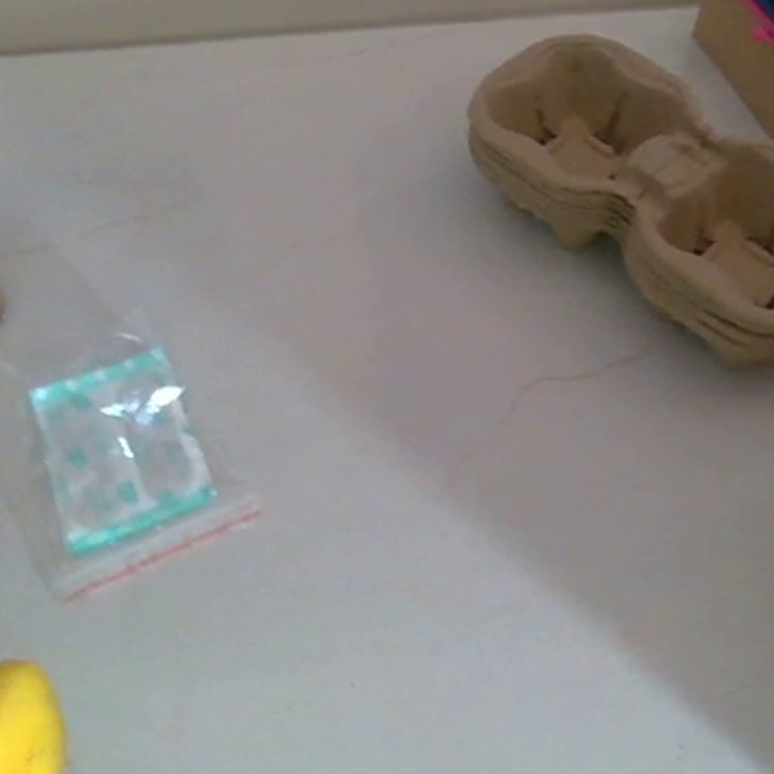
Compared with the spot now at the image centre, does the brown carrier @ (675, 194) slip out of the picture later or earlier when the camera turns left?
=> Earlier
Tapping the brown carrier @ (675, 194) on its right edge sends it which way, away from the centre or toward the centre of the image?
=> Toward the centre
